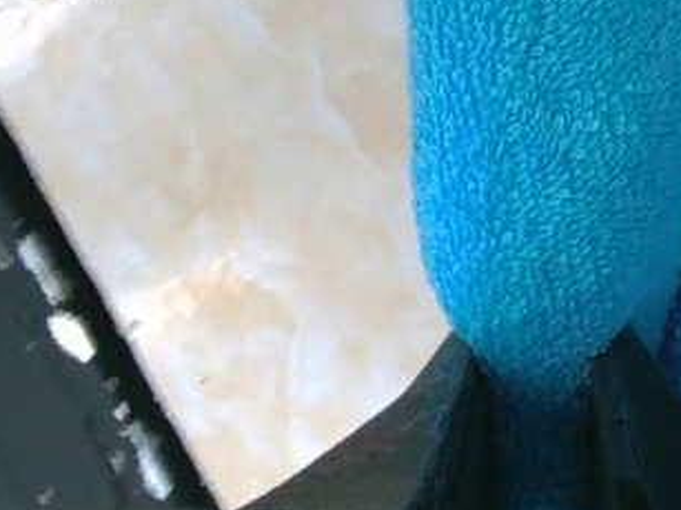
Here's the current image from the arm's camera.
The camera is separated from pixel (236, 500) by 0.217 meters.
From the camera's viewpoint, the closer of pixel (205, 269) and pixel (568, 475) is pixel (568, 475).
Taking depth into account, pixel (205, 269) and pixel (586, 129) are 0.113 meters apart.
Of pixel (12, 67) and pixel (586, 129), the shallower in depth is pixel (586, 129).
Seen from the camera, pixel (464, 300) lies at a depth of 0.116 meters.
